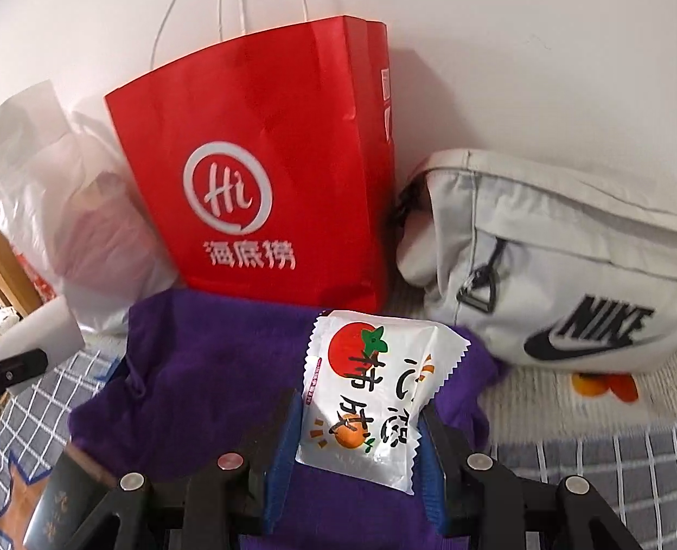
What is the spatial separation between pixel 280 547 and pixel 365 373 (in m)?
0.146

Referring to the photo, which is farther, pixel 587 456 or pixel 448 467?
pixel 587 456

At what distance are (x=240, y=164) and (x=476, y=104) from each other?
0.732ft

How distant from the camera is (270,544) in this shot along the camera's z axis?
15.4cm

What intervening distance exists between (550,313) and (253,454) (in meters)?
0.238

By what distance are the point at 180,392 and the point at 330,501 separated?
0.584ft

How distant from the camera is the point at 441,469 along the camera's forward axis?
68mm

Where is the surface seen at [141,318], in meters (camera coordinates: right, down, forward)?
(-0.219, 0.042, 0.323)

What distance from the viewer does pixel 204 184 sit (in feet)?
0.848

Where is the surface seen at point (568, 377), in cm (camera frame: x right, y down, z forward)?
(21.7, 9.1, 25.0)

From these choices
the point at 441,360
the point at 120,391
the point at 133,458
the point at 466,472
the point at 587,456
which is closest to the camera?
the point at 466,472

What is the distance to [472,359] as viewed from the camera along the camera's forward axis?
0.790ft

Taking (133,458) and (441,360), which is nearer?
(441,360)

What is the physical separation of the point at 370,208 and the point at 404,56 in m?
0.163

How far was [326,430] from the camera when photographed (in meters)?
0.104

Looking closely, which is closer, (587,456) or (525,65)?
(587,456)

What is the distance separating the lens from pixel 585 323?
212mm

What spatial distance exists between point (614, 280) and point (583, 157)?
0.155 metres

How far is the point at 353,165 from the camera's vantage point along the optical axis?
0.735 ft

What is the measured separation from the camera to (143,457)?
0.233 meters

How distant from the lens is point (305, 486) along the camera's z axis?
21.0 centimetres

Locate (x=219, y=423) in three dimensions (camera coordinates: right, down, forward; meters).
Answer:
(-0.106, 0.127, 0.258)

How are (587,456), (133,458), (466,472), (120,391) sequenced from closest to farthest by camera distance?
(466,472), (587,456), (133,458), (120,391)
